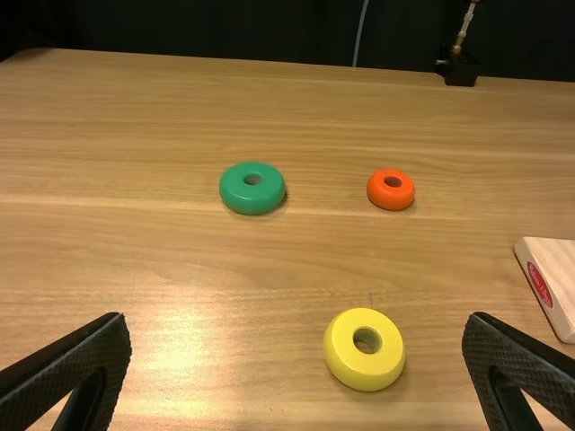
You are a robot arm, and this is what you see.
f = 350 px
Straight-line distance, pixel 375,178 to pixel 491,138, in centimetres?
About 21.0 centimetres apart.

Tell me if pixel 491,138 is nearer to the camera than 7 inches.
no

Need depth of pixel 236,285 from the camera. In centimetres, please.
25.2 centimetres.

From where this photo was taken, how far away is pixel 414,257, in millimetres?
282 millimetres from the camera.

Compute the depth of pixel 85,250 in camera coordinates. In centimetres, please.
26.6 centimetres.

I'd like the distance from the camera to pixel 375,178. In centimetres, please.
Maybe 32.3 centimetres.

